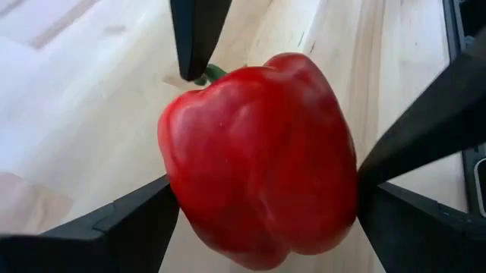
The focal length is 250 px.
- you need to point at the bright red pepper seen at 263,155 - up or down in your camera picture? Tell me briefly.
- Up, toward the bright red pepper seen at 263,155.
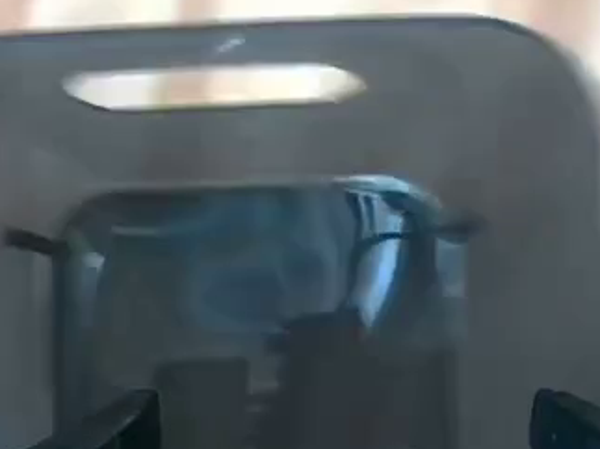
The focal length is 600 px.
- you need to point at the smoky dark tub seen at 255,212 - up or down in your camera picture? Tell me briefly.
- Up, toward the smoky dark tub seen at 255,212.
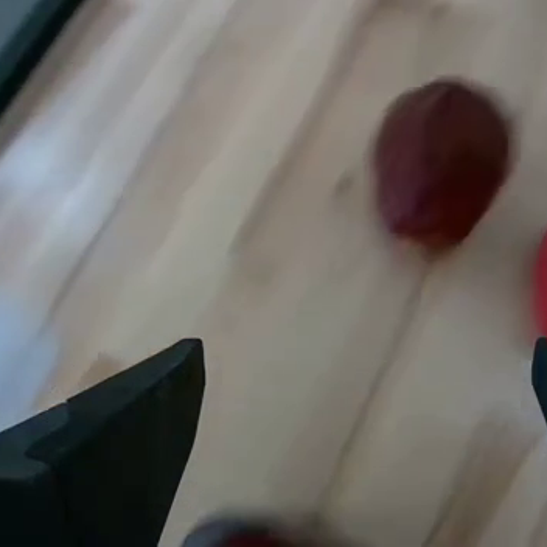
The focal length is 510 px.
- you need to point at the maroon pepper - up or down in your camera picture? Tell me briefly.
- Up, toward the maroon pepper.
